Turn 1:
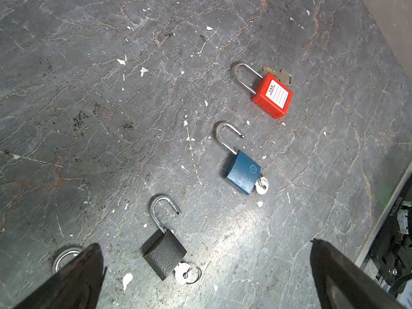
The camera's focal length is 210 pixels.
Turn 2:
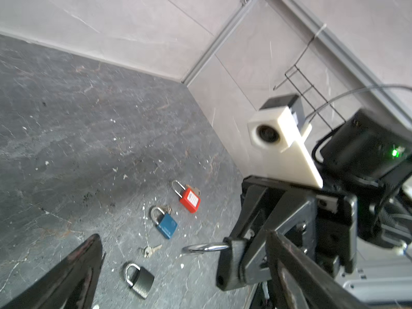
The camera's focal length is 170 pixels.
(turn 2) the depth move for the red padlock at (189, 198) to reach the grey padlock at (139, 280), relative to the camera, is closer
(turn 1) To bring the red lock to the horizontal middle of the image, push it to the left.
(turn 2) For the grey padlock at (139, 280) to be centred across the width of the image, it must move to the right.
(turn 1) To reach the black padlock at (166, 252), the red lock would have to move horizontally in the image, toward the left.
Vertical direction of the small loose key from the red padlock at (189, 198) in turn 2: down
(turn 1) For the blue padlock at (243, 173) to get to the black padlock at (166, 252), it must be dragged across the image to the left.
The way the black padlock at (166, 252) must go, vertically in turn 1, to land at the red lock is up.
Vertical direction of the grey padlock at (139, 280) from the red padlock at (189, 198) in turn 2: down
